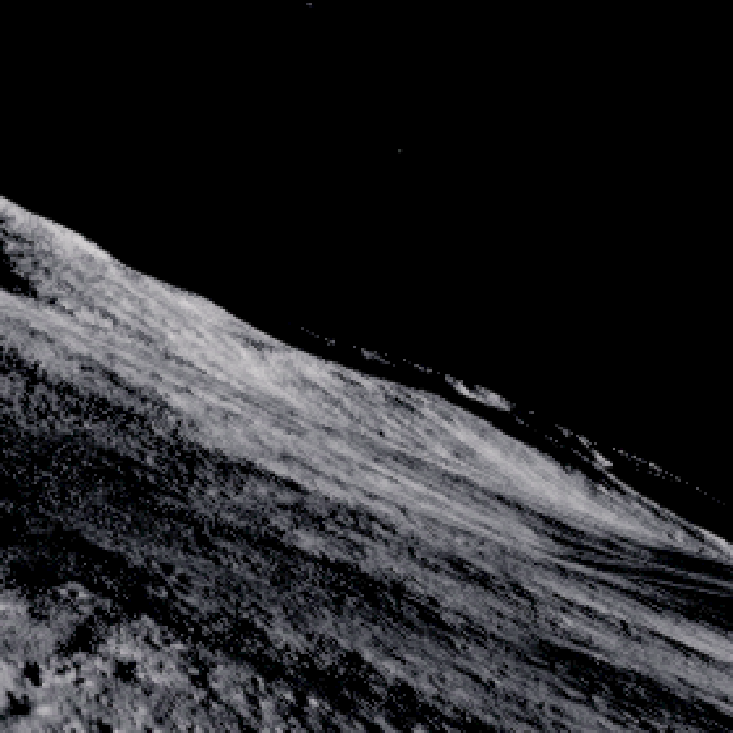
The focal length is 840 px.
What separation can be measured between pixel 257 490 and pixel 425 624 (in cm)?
2881

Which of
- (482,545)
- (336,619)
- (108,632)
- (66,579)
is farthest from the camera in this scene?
(482,545)

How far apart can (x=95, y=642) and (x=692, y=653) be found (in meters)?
40.8

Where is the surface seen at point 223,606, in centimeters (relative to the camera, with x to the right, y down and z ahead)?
(-511, 859, 2862)

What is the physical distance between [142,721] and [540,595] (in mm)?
41290

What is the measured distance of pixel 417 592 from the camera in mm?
41737

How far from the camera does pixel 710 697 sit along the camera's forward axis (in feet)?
119

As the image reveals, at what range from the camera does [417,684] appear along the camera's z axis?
83.8ft

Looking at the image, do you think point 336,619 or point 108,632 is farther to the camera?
point 336,619

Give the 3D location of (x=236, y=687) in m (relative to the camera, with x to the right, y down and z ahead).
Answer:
(-3.30, 8.13, 20.27)

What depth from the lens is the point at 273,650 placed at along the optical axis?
81.2 ft

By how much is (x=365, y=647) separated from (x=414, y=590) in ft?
46.6

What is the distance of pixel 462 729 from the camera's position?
73.1ft

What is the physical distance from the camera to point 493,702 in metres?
25.9

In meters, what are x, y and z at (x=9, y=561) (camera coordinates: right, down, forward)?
(-12.20, 6.78, 27.09)

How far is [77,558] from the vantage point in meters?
29.8

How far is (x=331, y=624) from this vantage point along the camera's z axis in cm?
3040

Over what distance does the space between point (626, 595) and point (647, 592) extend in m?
6.96

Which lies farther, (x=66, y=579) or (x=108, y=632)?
(x=66, y=579)

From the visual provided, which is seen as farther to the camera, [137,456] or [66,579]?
[137,456]

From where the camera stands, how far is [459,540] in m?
71.4

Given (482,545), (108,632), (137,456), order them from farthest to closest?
1. (482,545)
2. (137,456)
3. (108,632)

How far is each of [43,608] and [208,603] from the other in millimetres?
7134
